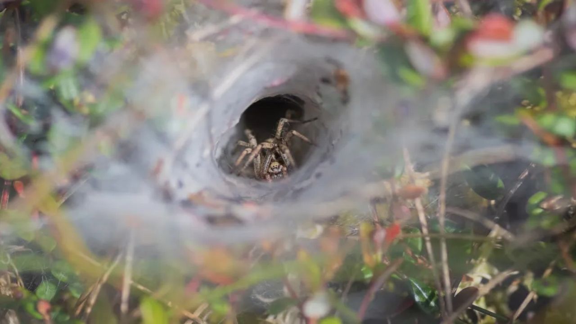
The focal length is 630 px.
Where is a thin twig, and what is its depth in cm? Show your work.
Location: (443, 217)
Edges: (446, 315), (453, 118)
Apparent size = sqrt((453 - 446)**2 + (315 - 118)**2) = 197 px
Physical size ~ 6.6 cm
Depth = focal length * physical size / apparent size = 630 * 6.6 / 197 = 21.1 cm
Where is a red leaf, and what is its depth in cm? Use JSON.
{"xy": [495, 28], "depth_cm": 16.4}
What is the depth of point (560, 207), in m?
0.199
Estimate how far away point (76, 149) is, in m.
0.202
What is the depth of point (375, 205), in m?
0.219
